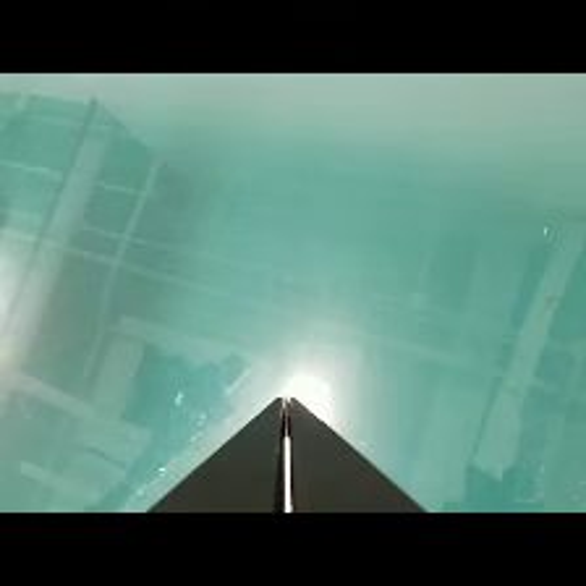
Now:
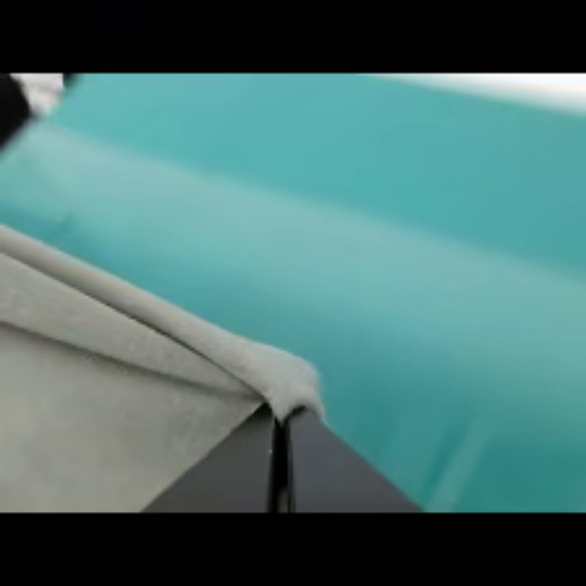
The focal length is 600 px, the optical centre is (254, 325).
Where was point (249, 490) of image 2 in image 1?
on the gripper
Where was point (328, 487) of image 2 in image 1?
on the gripper
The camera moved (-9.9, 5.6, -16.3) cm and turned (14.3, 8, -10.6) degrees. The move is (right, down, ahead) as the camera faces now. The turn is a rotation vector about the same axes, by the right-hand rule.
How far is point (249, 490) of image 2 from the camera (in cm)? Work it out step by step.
Same point in image 1: it moves with the camera, so can't triangulate
Estimated depth ~ 11.1 cm
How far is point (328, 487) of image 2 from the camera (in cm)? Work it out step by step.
Same point in image 1: it moves with the camera, so can't triangulate
Estimated depth ~ 11.6 cm
